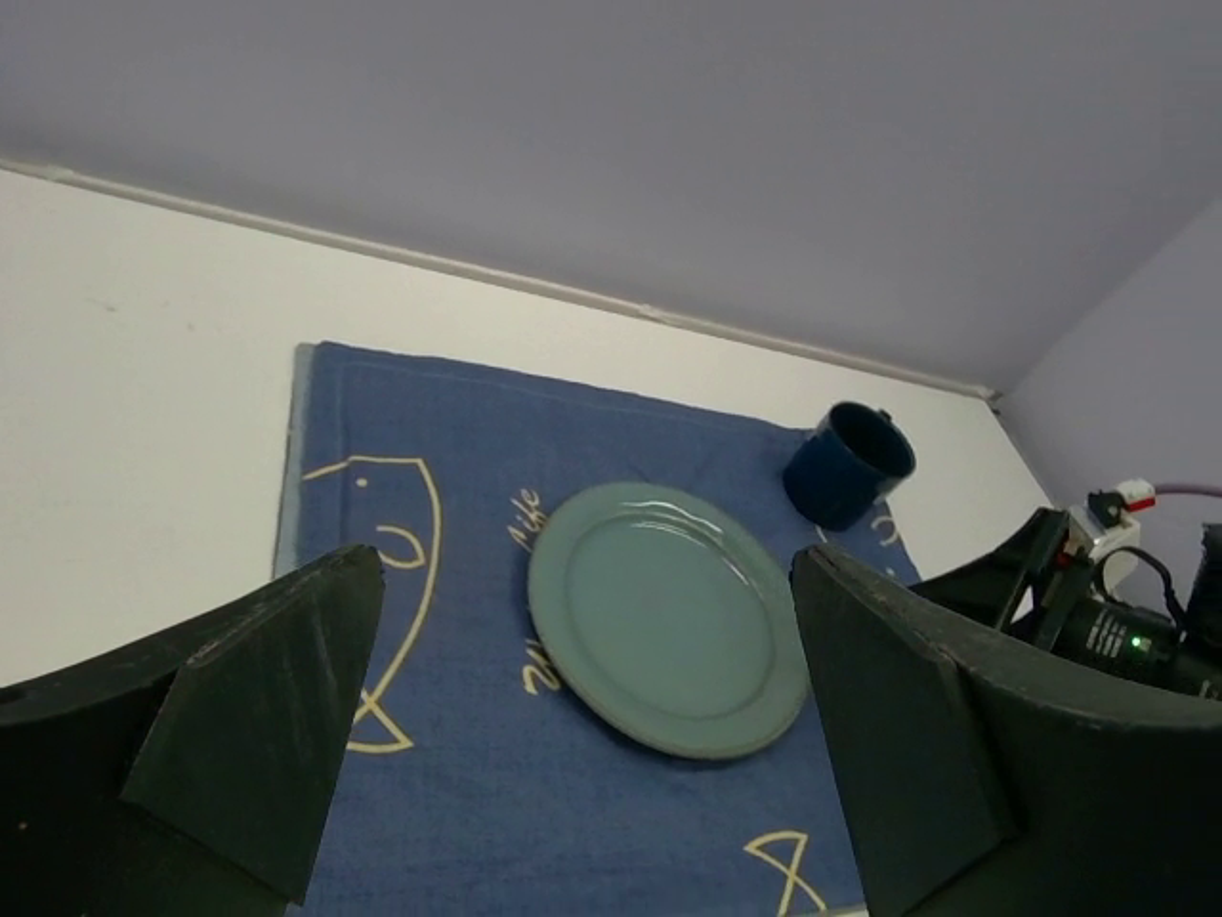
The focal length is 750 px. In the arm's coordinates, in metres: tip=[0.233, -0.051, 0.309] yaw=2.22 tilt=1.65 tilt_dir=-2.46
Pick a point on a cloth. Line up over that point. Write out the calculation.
Cloth: at (489, 797)
Spot straight below the gripper: (361, 912)
Error right in the picture ≈ 0.056 m
Error up in the picture ≈ 0.062 m
Picture right, in the arm's axes = (cos(yaw), sin(yaw)) = (cos(2.22), sin(2.22)) = (-0.605, 0.797)
Picture up, in the arm's axes = (-sin(yaw), cos(yaw)) = (-0.797, -0.605)
Move = error right × picture right + error up × picture up = 0.056 × (-0.605, 0.797) + 0.062 × (-0.797, -0.605) = (-0.083, 0.007) m
Goal = tip + move = (0.233, -0.051) + (-0.083, 0.007) = (0.150, -0.044) m
Length of the move = √((-0.083)² + 0.007²) = 0.083 m
Already lined up (within 0.02 m)? 0.083 ≥ 0.02, so no
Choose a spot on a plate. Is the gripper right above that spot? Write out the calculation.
Plate: at (659, 602)
Spot straight below the gripper: (361, 912)
Error right in the picture ≈ 0.163 m
Error up in the picture ≈ 0.213 m
Picture right, in the arm's axes = (cos(yaw), sin(yaw)) = (cos(2.22), sin(2.22)) = (-0.605, 0.797)
Picture up, in the arm's axes = (-sin(yaw), cos(yaw)) = (-0.797, -0.605)
Move = error right × picture right + error up × picture up = 0.163 × (-0.605, 0.797) + 0.213 × (-0.797, -0.605) = (-0.268, 0.001) m
Goal = tip + move = (0.233, -0.051) + (-0.268, 0.001) = (-0.035, -0.050) m
Length of the move = √((-0.268)² + 0.001²) = 0.268 m
Lined up (within 0.02 m)? 0.268 ≥ 0.02, so no
